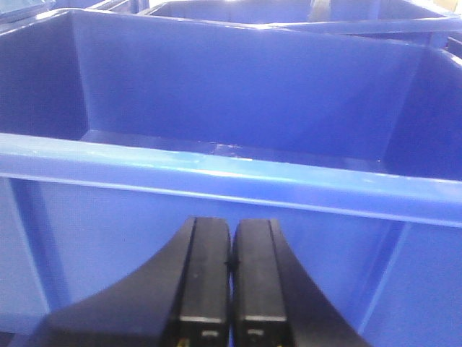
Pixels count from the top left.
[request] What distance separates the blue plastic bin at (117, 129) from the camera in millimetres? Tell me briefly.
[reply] Maybe 523 mm.
